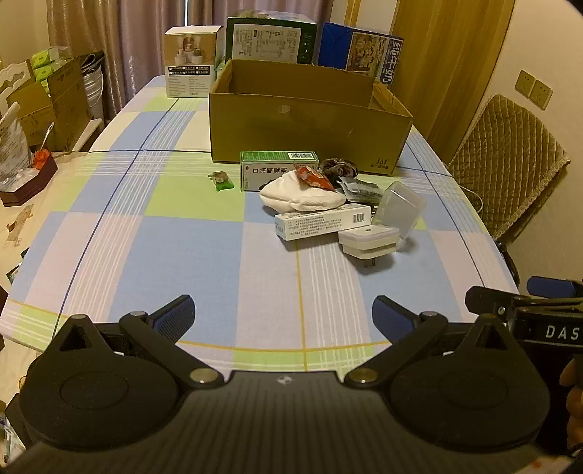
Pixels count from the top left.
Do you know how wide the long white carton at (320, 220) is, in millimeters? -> It measures about 29 millimeters.
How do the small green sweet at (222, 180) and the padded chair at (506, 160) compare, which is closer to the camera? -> It looks like the small green sweet is nearer.
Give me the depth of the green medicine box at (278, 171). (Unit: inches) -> I'd estimate 15.6 inches.
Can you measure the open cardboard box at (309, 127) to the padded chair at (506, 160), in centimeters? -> Straight line: 79.6 centimeters.
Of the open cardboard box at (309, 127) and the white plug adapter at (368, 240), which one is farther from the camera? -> The open cardboard box sits farther back.
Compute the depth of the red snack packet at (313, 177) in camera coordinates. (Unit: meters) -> Roughly 0.357 meters.
